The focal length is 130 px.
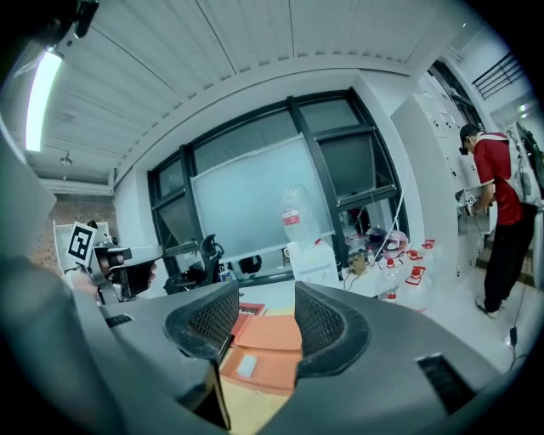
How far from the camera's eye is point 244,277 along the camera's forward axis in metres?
1.705

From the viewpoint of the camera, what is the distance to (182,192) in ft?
5.167

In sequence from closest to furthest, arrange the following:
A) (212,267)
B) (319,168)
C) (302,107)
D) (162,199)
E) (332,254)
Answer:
(332,254) < (212,267) < (319,168) < (302,107) < (162,199)

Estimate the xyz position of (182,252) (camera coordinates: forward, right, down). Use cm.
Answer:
(164.3, -129.5, 50.0)

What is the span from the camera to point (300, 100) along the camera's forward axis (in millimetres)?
1306

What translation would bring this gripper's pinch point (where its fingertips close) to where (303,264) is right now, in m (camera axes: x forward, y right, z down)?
(0.708, 0.221, 0.253)

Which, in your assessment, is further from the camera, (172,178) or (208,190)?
(172,178)

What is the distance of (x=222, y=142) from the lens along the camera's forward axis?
1615 mm

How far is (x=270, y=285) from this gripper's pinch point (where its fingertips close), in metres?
1.543

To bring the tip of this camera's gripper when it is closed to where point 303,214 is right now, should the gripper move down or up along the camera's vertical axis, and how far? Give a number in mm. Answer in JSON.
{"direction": "up", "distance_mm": 81}

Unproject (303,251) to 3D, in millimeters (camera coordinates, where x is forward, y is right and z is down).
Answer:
(848, 225, 227)

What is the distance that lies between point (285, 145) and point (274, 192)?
1.924ft

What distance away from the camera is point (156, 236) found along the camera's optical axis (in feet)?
5.557

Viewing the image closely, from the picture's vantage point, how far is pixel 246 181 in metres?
1.511

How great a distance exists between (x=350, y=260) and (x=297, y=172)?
3.688 feet

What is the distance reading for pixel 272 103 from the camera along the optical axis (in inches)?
52.20

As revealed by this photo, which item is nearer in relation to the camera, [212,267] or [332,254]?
[332,254]

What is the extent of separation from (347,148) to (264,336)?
185.7 cm

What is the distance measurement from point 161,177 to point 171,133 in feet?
3.097

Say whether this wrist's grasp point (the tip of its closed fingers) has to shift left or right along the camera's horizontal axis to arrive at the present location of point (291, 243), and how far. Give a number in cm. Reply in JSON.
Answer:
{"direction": "right", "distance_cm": 15.2}

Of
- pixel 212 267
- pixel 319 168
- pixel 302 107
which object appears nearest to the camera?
pixel 212 267

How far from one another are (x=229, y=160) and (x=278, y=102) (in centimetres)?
99.0

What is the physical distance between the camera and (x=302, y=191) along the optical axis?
33.83 inches

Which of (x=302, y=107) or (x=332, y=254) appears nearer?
(x=332, y=254)

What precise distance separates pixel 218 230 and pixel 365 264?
1.732m

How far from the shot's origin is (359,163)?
1.368 m

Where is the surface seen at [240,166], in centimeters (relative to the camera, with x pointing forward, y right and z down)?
(151.1, -38.0, -65.4)
